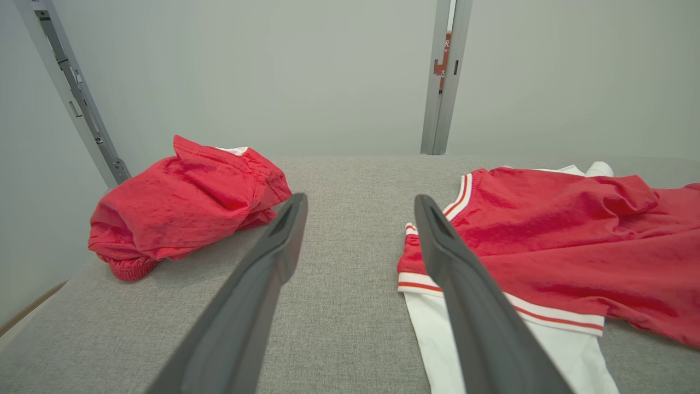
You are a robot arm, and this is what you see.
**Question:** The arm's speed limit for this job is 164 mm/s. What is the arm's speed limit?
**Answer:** 164 mm/s

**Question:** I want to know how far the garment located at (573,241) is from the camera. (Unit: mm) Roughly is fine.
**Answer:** About 256 mm

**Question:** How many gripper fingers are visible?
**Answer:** Two gripper fingers are visible.

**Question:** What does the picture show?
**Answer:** A gripper's two dark fingers reach over a grey fabric-like surface with crumpled red cloth on the left and red and white clothing on the right.

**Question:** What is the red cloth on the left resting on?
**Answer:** It is resting on the grey surface.

